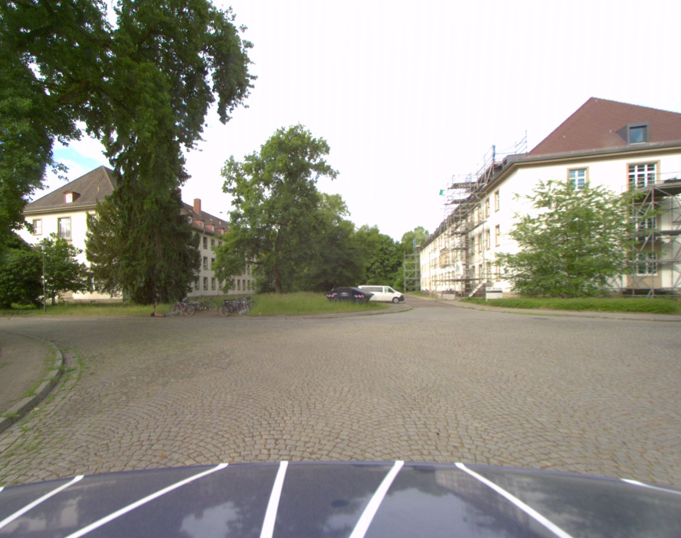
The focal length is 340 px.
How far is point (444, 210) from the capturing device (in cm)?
4817

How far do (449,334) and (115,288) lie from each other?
85.0ft

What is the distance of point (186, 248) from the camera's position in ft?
100

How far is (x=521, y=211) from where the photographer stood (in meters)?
32.2

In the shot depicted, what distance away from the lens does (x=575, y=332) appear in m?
13.0

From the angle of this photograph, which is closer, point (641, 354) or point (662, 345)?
point (641, 354)

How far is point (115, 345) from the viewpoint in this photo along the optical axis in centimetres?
1021

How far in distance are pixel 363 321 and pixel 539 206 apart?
60.5 ft

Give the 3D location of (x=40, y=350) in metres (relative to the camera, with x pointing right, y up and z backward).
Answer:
(-9.10, -2.44, -8.84)

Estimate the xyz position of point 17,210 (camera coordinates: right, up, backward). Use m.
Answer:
(-7.04, 1.29, -6.44)

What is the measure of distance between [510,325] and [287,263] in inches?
1147

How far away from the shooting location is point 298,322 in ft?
52.7

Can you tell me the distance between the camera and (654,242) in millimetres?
31073

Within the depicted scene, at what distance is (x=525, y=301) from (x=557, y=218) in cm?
617

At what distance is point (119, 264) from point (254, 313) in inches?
524

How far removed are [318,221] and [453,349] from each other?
33.7 metres

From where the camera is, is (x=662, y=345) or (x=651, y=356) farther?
(x=662, y=345)

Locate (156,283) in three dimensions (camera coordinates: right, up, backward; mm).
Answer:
(-17320, -1339, -29448)

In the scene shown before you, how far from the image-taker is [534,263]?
86.5 feet

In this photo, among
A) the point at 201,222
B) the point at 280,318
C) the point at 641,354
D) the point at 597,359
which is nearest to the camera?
the point at 597,359

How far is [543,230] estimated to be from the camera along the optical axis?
84.9 feet

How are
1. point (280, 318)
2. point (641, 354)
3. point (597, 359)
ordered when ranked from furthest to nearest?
point (280, 318)
point (641, 354)
point (597, 359)

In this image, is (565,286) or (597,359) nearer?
(597,359)
